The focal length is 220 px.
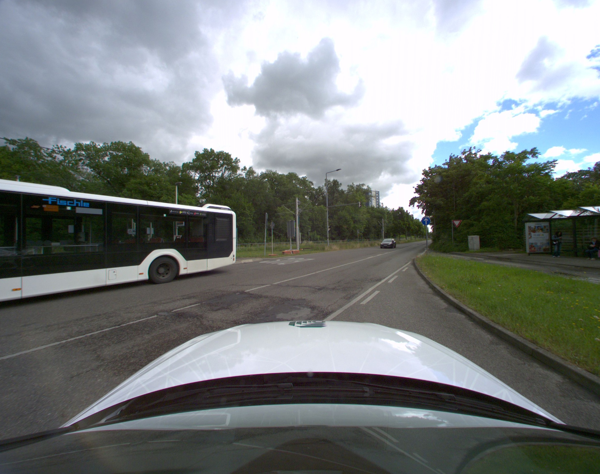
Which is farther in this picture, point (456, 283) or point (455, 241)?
point (455, 241)

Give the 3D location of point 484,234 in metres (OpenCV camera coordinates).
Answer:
(16.76, -0.08, 20.88)

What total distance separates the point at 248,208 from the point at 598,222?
43.3 meters

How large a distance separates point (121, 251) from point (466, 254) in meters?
23.3

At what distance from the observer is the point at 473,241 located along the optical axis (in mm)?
20645

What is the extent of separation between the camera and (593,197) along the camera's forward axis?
1334 cm

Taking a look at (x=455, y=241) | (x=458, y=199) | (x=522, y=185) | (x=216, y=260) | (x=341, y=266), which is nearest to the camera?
(x=216, y=260)

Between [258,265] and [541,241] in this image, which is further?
[541,241]

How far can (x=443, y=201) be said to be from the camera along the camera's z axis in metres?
26.8

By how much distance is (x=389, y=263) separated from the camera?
545 inches

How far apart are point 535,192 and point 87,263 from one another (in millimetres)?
28013

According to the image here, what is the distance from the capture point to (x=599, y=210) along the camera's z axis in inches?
483

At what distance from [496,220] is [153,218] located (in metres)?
25.4

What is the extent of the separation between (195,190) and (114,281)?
2716 inches

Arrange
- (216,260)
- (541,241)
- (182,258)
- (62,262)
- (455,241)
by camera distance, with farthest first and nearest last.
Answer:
(455,241) → (541,241) → (216,260) → (182,258) → (62,262)

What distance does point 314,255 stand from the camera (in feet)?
67.2

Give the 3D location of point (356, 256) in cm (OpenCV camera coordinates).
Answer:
(447, 174, 1927)

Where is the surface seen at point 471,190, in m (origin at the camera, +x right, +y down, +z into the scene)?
(20.23, -5.43, 27.19)

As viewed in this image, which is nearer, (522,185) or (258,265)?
(258,265)

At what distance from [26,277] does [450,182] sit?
34.2 meters

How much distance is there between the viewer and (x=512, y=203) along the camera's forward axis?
2097cm

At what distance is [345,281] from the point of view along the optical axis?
8029 mm

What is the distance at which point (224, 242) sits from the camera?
409 inches
